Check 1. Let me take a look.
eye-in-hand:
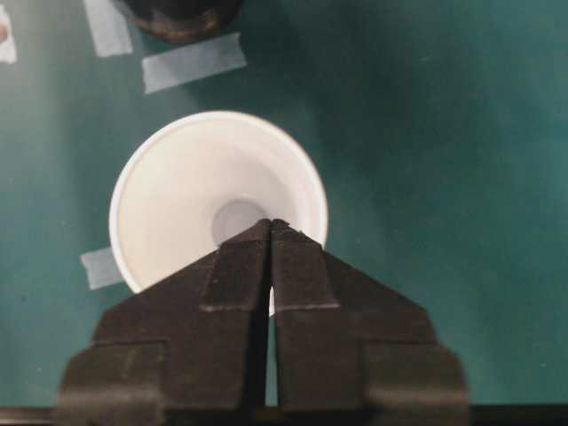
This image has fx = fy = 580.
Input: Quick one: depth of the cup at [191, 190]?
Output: The camera is separated from the cup at [191, 190] by 25.5 centimetres.
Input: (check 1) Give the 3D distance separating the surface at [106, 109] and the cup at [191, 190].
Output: Between the surface at [106, 109] and the cup at [191, 190], the distance is 7.2 centimetres.
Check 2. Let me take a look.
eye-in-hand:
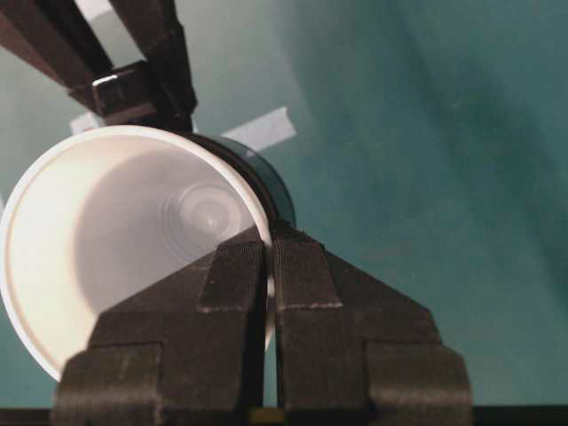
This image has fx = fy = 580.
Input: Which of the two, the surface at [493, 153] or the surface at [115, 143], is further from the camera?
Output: Of the surface at [493, 153] and the surface at [115, 143], the one sitting further away is the surface at [493, 153].
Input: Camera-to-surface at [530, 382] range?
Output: The camera is separated from the surface at [530, 382] by 29.6 centimetres.
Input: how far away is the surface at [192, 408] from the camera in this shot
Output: The estimated depth of the surface at [192, 408] from the camera is 7.9 centimetres.
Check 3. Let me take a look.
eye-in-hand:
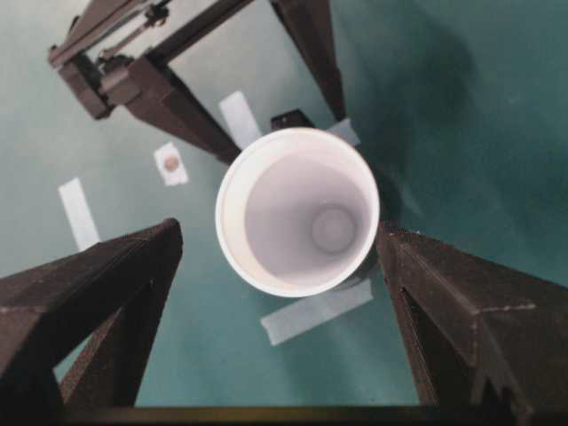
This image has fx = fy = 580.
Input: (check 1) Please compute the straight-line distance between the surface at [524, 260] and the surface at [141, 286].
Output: Taking depth into account, the surface at [524, 260] and the surface at [141, 286] are 17.9 centimetres apart.
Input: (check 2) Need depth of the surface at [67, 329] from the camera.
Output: In camera coordinates, the surface at [67, 329] has a depth of 16.2 centimetres.
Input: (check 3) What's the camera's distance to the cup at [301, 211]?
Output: The distance from the camera to the cup at [301, 211] is 32.6 centimetres.
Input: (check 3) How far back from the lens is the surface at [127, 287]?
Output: Measured from the camera, the surface at [127, 287] is 12.5 centimetres away.
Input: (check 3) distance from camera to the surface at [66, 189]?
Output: The z-distance from the camera to the surface at [66, 189] is 41.7 centimetres.
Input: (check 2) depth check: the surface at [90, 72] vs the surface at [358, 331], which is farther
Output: Measured from the camera, the farther of the surface at [90, 72] and the surface at [358, 331] is the surface at [90, 72].
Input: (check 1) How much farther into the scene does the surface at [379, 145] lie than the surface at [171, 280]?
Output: The surface at [379, 145] is farther from the camera than the surface at [171, 280] by 17.6 centimetres.
